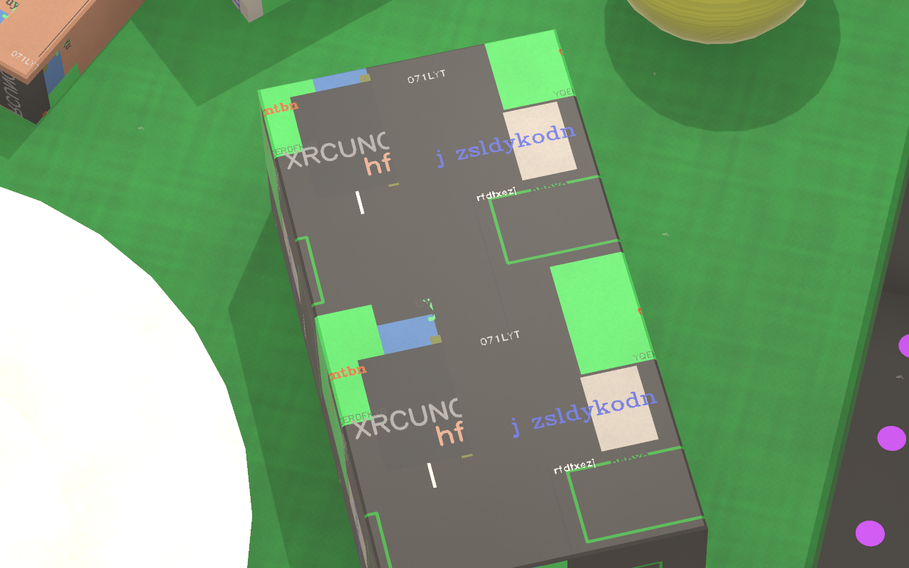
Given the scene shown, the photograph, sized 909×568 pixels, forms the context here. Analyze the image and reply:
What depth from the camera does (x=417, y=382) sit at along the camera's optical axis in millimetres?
1045

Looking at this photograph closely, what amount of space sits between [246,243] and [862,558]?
2.431 ft

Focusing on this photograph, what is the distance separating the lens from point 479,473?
1030 millimetres

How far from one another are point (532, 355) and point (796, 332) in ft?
0.356

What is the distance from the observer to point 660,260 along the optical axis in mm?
1138

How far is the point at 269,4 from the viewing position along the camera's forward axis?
1.186 meters

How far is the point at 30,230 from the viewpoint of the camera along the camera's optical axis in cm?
112.9

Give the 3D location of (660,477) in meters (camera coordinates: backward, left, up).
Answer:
(-1.028, -0.055, -0.052)

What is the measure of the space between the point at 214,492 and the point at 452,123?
0.405 feet

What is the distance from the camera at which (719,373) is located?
1.117 metres

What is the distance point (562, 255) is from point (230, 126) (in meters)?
0.146

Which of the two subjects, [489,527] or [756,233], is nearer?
[489,527]

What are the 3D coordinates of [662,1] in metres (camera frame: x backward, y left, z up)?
(-1.144, -0.062, 0.084)

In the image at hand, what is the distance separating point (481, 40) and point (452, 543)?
217mm

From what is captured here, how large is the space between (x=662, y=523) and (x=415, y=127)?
0.472 feet

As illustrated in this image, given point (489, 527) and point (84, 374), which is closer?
point (489, 527)

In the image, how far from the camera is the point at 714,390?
111.4cm

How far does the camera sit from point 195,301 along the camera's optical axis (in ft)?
3.723

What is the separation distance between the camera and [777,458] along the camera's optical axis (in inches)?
43.39

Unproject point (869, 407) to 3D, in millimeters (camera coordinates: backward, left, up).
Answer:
(-1870, -201, -60)

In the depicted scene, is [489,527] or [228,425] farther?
[228,425]
